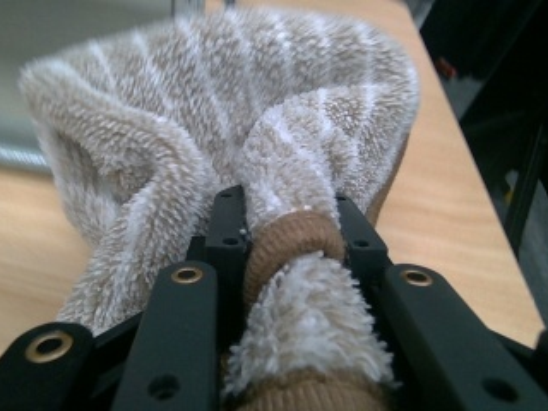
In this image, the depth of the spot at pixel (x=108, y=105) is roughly 11.4 cm.
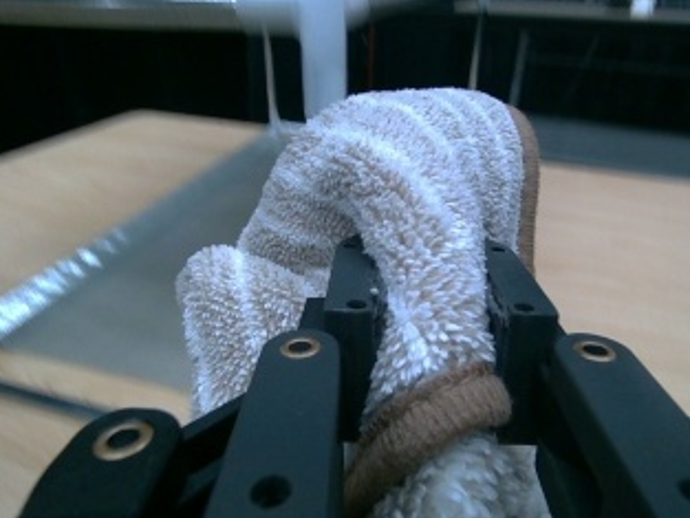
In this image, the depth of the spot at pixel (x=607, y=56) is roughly 154.9 cm.
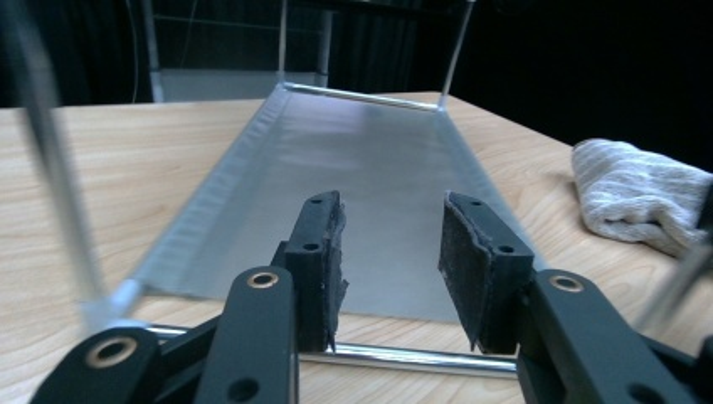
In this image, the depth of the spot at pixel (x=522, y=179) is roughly 41.8 cm.
